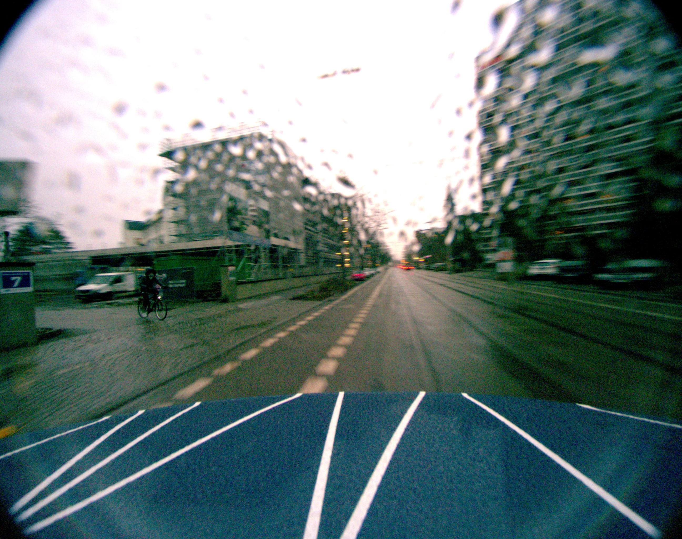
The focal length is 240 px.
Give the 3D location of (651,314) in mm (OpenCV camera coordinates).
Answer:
(8367, 1137, 6482)

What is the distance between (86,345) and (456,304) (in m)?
11.3

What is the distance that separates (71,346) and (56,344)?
27.6 inches

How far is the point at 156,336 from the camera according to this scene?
6.84 meters

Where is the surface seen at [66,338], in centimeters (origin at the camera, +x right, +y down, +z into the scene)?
(-772, 184, 670)

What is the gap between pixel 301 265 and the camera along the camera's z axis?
1681 inches

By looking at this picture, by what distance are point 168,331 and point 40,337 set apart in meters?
2.88

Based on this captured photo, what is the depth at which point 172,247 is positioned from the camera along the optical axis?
103ft

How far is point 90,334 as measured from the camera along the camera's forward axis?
23.2ft

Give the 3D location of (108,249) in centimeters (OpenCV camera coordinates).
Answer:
(-3279, -313, 3351)

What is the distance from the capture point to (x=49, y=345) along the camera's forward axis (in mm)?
6151

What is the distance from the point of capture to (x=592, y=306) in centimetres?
773

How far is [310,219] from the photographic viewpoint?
49.3 meters

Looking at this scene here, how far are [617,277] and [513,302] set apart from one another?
5.82 meters

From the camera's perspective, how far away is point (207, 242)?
1186 inches

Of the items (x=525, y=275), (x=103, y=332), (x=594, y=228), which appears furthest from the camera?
(x=594, y=228)

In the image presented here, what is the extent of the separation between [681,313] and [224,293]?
16.6 meters

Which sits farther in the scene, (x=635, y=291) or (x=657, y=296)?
(x=635, y=291)

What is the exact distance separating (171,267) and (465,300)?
1673 cm

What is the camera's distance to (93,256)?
34.7 metres

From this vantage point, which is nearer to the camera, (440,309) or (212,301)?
(440,309)

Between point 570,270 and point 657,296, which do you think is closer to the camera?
point 657,296

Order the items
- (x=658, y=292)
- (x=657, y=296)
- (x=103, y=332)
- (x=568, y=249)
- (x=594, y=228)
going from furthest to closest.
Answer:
(x=594, y=228) → (x=568, y=249) → (x=658, y=292) → (x=657, y=296) → (x=103, y=332)
